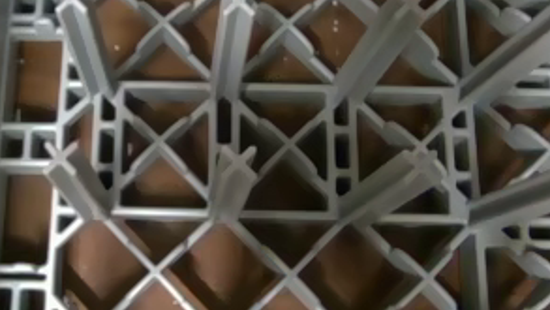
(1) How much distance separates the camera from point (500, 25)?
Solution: about 29.9 cm
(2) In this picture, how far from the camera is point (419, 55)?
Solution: about 28.4 cm
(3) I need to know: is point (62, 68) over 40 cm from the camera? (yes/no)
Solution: no
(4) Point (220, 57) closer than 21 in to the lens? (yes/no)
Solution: yes
